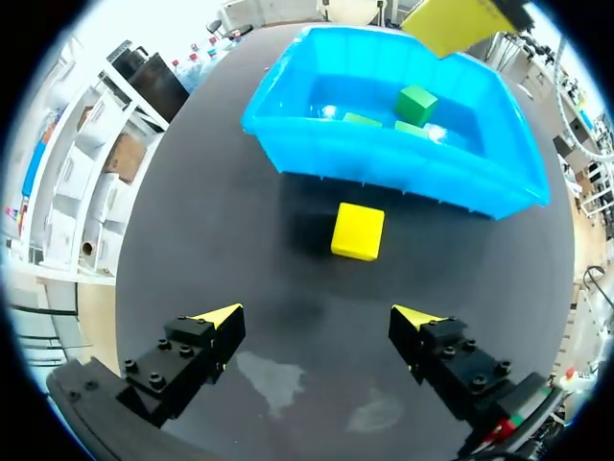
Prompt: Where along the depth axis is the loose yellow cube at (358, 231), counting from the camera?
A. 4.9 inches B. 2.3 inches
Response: A

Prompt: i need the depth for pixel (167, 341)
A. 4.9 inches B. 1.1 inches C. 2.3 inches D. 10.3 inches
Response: C

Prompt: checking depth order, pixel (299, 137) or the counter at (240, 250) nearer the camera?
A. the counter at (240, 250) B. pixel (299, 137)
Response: B

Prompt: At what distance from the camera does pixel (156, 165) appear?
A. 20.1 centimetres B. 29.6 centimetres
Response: A

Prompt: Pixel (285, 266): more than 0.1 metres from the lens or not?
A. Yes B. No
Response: A

